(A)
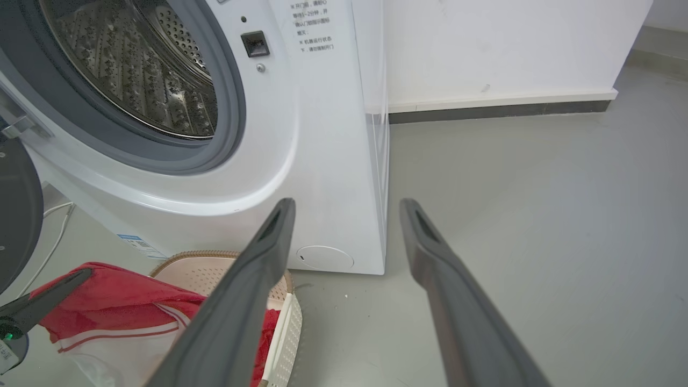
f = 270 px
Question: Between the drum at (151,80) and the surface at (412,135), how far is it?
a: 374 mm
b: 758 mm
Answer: b

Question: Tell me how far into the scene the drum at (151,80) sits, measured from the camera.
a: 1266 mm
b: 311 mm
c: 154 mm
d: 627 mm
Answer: d

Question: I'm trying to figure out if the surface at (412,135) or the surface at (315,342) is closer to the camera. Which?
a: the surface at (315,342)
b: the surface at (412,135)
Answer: a

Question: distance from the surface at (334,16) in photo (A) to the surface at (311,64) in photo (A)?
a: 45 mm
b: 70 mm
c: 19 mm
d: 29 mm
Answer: a

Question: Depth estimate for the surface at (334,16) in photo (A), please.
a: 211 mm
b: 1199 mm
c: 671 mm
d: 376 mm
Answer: a

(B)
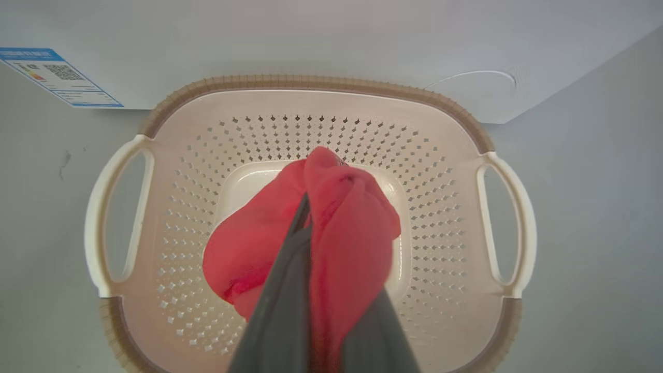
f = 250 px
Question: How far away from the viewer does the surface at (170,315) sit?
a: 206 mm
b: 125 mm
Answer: a

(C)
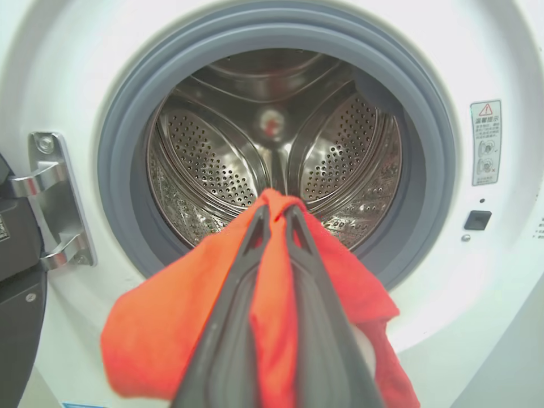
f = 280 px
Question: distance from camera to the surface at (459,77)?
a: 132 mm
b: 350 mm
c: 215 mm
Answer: c

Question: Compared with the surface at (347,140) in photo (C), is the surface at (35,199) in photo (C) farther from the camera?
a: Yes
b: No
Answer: b

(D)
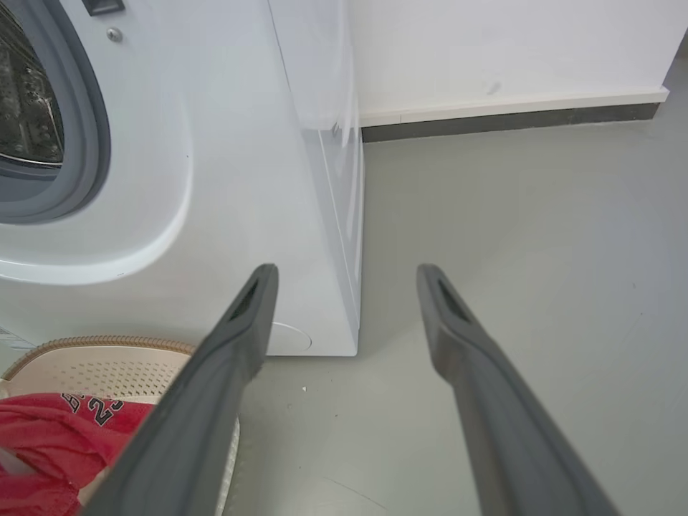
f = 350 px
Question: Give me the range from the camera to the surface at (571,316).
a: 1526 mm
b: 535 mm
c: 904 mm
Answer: b

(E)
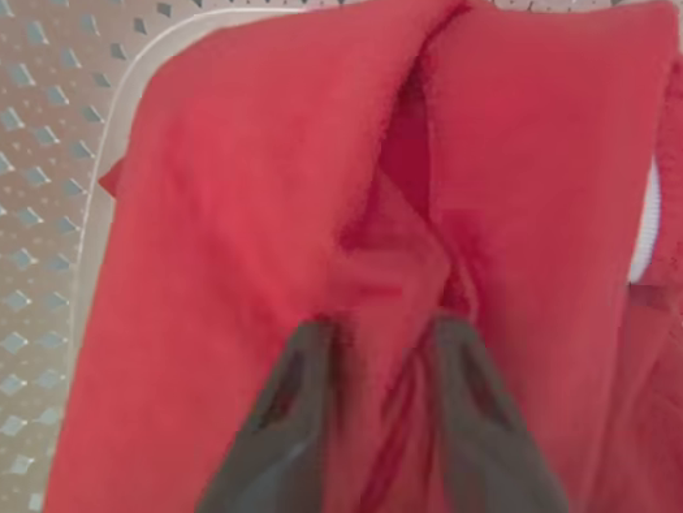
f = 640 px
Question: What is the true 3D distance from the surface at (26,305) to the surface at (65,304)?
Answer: 17 mm

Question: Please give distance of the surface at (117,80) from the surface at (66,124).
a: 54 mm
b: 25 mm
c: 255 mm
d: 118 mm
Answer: b

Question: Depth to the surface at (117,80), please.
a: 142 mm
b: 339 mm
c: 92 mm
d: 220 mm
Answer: d

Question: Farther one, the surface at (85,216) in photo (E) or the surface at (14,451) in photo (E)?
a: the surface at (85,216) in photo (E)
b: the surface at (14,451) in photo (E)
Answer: a

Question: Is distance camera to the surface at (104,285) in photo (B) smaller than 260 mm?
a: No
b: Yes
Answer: b

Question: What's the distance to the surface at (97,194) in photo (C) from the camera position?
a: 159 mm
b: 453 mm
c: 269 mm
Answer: c

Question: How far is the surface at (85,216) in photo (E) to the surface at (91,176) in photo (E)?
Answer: 14 mm

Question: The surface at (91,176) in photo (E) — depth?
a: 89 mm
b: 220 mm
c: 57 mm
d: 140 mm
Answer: b

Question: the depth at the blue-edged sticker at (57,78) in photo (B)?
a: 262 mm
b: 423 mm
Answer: a

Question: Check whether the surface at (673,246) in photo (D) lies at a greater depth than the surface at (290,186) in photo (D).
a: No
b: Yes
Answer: b

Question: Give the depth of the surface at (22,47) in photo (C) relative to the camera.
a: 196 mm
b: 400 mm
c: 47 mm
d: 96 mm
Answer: a

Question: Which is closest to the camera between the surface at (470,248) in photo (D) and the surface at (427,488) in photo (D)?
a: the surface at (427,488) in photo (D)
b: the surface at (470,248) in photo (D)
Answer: a

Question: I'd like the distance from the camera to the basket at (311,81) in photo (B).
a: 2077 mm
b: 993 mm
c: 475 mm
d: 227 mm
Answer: d

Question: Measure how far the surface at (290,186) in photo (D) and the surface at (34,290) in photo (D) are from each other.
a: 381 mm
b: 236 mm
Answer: a

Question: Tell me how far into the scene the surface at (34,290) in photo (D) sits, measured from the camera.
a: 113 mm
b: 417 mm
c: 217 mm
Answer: b

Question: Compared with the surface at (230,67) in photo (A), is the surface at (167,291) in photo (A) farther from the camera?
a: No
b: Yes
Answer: b

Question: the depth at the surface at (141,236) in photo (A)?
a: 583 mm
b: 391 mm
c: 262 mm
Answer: a

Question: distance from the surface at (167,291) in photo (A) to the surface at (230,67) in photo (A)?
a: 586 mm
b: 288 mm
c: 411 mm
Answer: b

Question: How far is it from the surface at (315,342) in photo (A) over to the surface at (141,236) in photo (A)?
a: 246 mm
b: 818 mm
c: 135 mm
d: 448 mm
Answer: d

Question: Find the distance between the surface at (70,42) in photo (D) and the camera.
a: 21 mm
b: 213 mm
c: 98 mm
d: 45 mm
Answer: b

